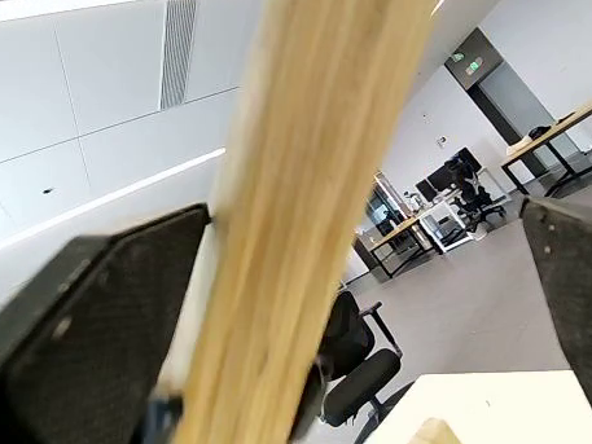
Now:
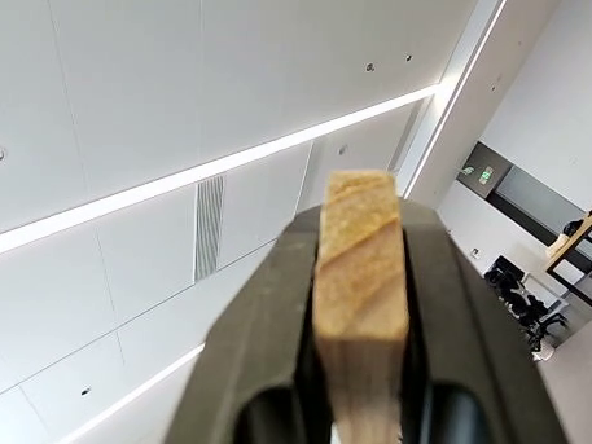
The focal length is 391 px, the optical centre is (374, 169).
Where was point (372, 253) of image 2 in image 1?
moved
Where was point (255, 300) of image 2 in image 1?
on the gripper
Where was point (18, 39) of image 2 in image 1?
out of view
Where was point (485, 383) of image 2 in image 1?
on the gripper
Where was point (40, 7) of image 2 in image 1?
out of view
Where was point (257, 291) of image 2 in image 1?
on the gripper
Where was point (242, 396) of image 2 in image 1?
on the gripper
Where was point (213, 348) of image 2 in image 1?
on the gripper
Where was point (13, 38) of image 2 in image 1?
out of view
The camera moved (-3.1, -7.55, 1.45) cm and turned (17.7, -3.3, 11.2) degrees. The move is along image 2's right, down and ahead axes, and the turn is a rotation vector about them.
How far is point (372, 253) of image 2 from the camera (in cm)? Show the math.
Same point in image 1: it moved, so can't triangulate
Depth: about 7.2 cm
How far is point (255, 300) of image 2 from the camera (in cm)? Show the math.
Same point in image 1: it moves with the camera, so can't triangulate
Depth: about 6.8 cm
